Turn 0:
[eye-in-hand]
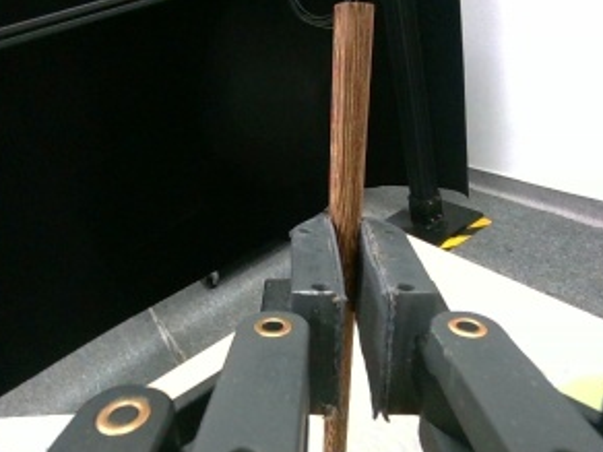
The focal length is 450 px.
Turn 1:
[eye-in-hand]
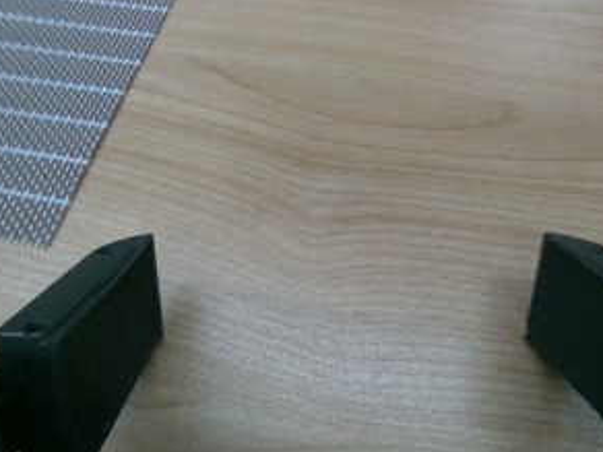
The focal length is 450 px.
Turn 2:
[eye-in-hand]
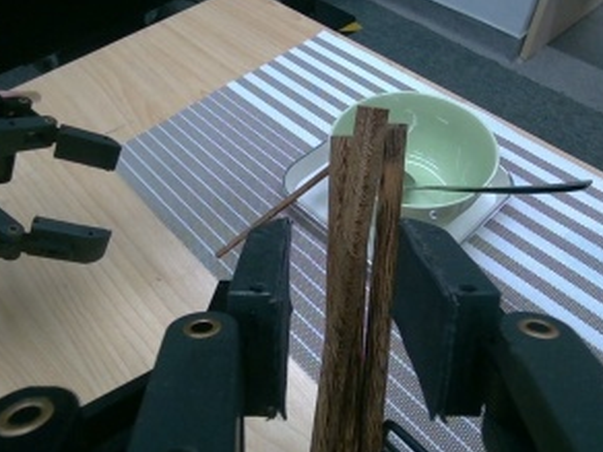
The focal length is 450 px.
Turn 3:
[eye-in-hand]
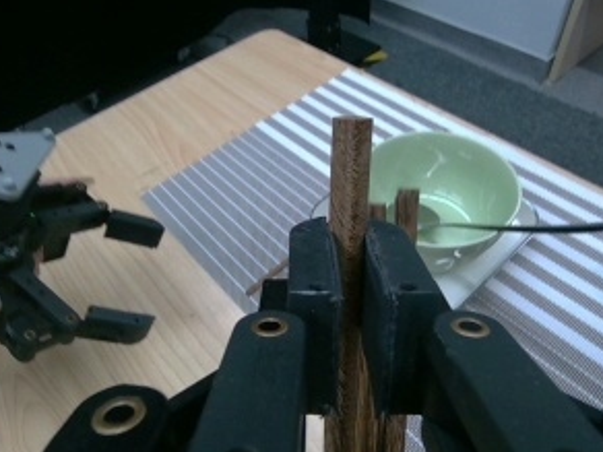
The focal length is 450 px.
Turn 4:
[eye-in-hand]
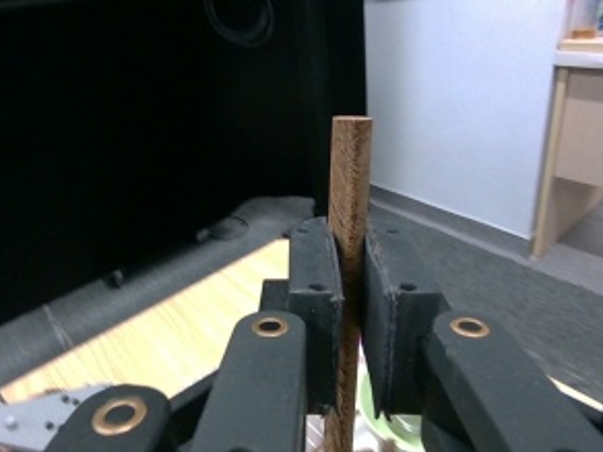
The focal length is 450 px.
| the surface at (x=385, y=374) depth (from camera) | 0.08 m |
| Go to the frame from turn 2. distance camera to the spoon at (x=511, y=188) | 0.27 m |
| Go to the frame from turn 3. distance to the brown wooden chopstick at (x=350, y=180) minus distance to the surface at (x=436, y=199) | -0.29 m |
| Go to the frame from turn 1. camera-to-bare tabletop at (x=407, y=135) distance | 0.12 m |
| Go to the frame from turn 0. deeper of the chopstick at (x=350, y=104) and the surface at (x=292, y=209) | the surface at (x=292, y=209) |
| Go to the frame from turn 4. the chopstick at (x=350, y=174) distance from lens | 0.09 m |
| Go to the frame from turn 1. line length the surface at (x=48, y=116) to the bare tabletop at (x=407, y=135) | 0.10 m |
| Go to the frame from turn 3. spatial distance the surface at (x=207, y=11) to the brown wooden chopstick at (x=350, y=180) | 1.68 m |
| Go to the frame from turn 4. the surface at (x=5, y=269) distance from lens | 1.37 m |
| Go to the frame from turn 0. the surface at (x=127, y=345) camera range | 1.51 m |
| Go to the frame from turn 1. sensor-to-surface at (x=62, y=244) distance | 0.11 m |
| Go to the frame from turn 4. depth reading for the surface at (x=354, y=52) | 1.50 m |
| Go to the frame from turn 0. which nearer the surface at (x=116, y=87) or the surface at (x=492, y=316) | the surface at (x=492, y=316) |
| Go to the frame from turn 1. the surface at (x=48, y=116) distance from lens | 0.13 m |
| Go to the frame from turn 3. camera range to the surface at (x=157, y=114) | 0.55 m |
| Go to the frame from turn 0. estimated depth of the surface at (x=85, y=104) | 1.20 m |
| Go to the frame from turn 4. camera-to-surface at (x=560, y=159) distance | 1.39 m |
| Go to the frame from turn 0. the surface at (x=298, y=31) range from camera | 1.44 m |
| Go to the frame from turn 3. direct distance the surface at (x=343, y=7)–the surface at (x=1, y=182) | 1.58 m |
